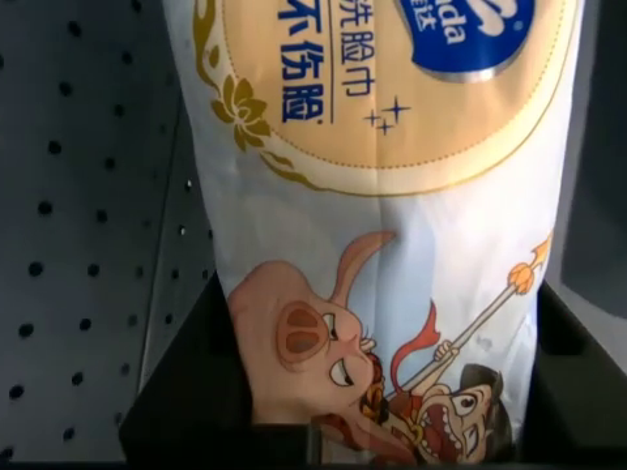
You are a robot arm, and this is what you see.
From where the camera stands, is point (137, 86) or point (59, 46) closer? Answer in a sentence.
Between point (137, 86) and point (59, 46), the lens is nearest to point (59, 46).
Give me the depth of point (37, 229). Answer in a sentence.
The camera's distance to point (37, 229) comes out to 18.5 cm.
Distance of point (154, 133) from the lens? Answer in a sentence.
The distance from the camera to point (154, 133) is 22.9 cm.
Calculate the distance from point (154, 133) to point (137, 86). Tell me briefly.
Straight-line distance, point (154, 133) to point (137, 86): 2.4 cm.
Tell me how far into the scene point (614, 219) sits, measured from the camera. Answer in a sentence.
The camera is separated from point (614, 219) by 18.4 cm.
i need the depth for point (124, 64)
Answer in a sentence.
Along the camera's viewing axis, point (124, 64) is 21.2 cm out.
